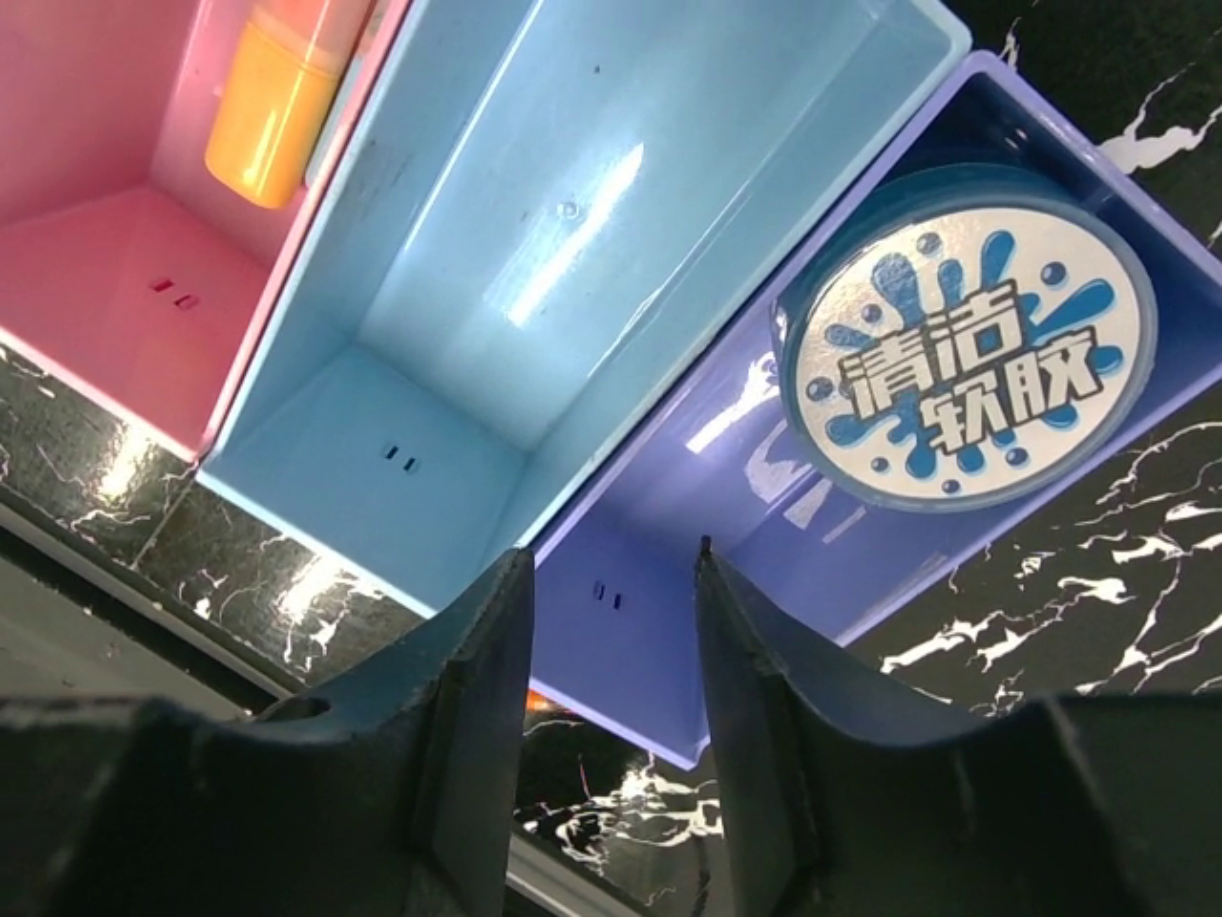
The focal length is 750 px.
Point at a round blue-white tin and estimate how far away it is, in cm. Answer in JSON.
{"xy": [969, 333], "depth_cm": 13.0}
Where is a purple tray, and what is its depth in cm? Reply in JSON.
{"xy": [715, 467], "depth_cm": 23.9}
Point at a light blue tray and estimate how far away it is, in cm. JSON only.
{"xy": [569, 182], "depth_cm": 19.7}
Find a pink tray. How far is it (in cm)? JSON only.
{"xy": [142, 276], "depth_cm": 19.6}
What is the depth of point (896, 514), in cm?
18.4
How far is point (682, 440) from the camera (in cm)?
23.5
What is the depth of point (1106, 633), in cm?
25.3
